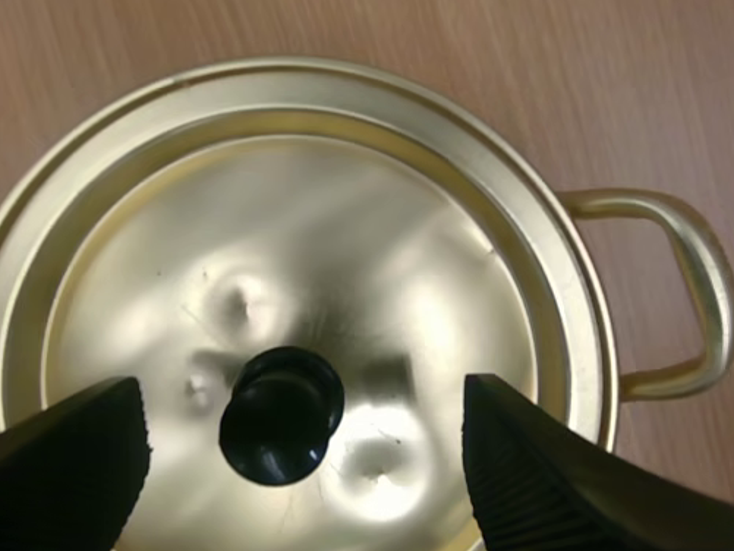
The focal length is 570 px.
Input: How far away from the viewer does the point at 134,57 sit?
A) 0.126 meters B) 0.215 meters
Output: B) 0.215 meters
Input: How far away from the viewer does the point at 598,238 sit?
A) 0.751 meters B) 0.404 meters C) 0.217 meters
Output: C) 0.217 meters
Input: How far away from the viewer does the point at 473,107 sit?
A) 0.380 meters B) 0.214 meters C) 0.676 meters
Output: B) 0.214 meters
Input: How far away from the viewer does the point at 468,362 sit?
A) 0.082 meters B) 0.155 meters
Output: B) 0.155 meters
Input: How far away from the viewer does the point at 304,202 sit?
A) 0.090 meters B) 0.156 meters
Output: B) 0.156 meters
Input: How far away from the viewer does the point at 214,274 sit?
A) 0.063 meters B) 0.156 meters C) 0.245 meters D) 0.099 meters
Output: B) 0.156 meters
